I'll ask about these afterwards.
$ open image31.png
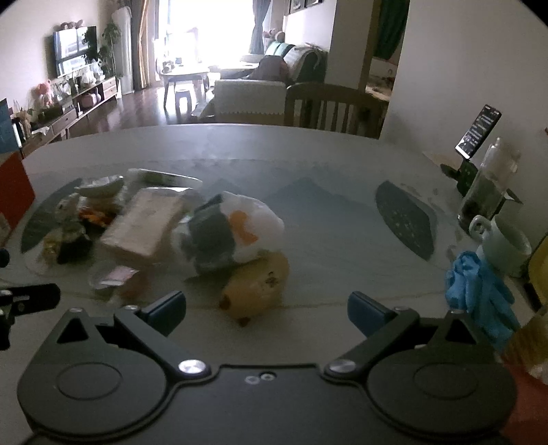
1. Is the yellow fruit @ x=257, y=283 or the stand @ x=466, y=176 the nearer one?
The yellow fruit.
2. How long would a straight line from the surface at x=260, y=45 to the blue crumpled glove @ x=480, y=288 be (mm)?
4801 mm.
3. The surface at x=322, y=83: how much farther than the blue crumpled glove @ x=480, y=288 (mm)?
709 mm.
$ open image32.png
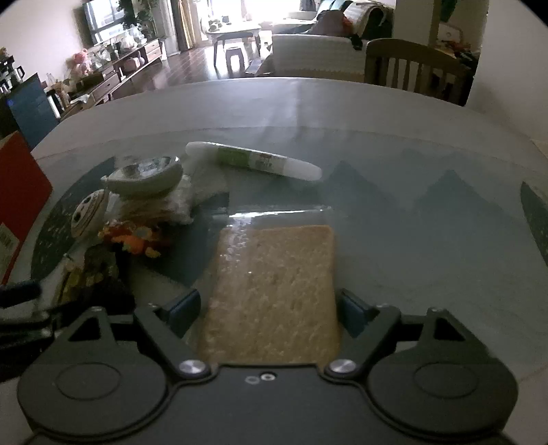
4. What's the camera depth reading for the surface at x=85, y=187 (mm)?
252 mm.
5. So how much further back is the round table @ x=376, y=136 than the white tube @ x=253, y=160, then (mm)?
40 mm.
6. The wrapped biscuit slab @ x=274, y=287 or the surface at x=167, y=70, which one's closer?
The wrapped biscuit slab @ x=274, y=287.
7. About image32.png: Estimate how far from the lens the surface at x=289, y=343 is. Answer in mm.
99 mm.
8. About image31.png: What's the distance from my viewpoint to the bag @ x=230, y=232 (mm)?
222 mm.
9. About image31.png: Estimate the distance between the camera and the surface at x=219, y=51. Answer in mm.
3596 mm.
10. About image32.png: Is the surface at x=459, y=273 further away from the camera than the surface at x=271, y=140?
No.
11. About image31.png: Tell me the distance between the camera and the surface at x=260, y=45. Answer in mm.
3588 mm.
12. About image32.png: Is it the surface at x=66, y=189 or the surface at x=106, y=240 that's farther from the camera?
The surface at x=66, y=189.
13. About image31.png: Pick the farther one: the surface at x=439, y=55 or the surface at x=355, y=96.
The surface at x=355, y=96.
